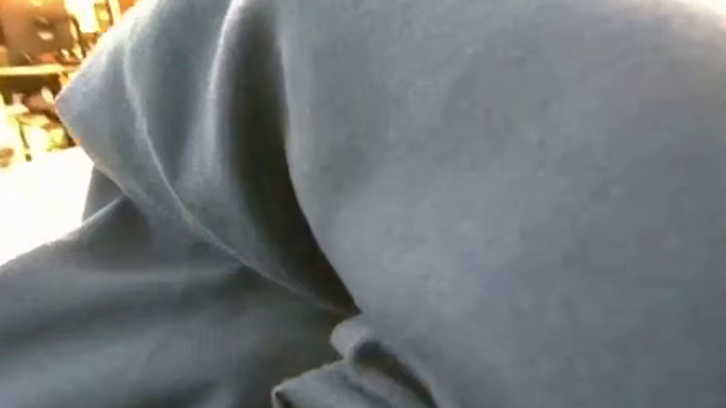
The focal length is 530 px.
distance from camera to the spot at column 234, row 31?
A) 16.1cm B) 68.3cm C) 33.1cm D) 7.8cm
D)
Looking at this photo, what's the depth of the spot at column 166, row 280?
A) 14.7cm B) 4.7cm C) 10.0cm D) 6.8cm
C)
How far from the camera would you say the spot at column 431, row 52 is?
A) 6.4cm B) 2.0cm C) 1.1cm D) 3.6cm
A)
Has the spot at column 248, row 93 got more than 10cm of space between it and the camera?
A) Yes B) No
B)
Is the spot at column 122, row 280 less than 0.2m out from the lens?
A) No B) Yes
B)
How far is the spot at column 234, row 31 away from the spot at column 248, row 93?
0.9cm
